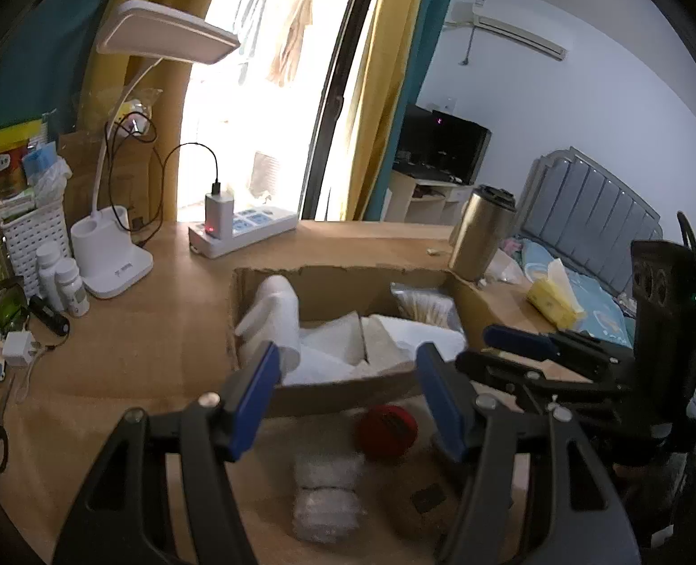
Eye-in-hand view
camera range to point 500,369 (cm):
13.1
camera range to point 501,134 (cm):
166.2
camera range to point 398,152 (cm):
161.9
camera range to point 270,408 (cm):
18.1
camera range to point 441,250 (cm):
54.7
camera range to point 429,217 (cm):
167.9
